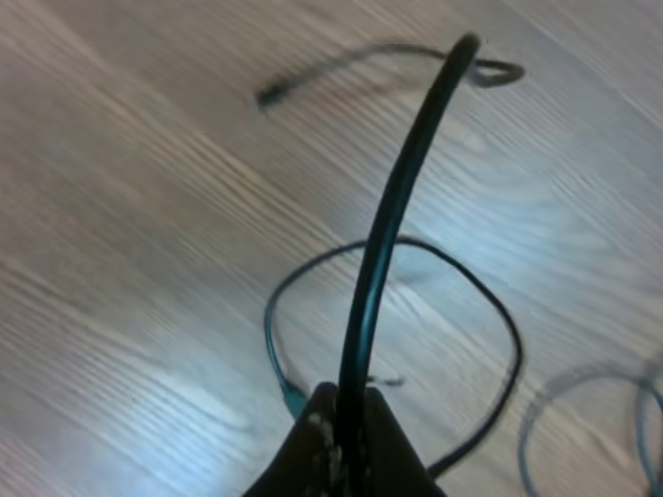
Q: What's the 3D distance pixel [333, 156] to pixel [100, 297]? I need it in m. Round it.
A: 0.21
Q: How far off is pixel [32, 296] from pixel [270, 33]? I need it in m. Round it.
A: 0.27
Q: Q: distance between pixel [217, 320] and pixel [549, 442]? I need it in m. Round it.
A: 0.28
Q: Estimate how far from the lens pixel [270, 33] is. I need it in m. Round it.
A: 0.32
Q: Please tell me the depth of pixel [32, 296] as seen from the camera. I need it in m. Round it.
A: 0.35
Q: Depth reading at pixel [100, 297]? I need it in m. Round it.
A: 0.35
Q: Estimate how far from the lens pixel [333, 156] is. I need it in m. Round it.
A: 0.33
